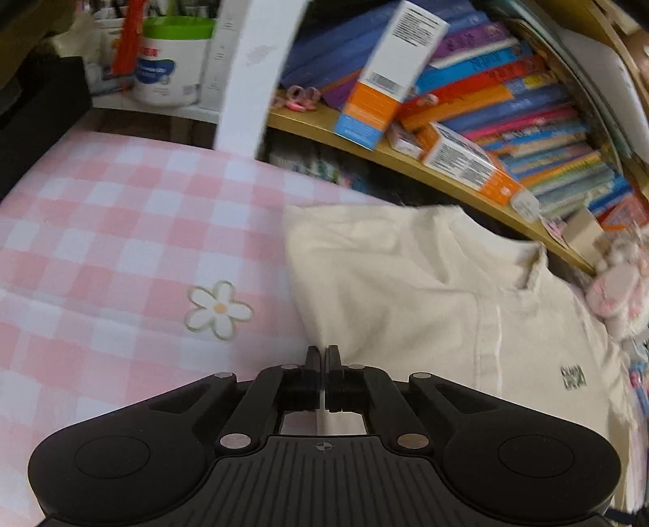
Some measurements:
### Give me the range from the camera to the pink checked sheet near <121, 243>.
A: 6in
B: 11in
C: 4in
A: 6in

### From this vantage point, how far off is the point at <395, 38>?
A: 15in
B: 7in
B: 7in

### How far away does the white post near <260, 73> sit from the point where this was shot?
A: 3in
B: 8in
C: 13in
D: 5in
B: 8in

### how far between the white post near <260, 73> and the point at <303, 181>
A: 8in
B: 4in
B: 4in

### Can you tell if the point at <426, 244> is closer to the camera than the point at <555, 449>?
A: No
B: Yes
A: No

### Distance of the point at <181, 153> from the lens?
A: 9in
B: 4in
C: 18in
A: 9in

